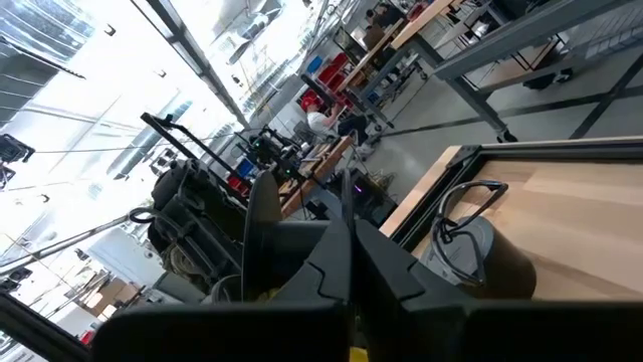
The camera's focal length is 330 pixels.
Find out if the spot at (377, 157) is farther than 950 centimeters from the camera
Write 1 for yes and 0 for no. 0
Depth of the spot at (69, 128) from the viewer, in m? 3.437 meters
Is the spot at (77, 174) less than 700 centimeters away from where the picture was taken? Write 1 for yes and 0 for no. 1
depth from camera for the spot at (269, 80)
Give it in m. 4.861 meters
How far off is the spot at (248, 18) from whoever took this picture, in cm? 464.9 centimeters
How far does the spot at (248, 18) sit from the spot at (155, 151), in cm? 232.3 centimeters
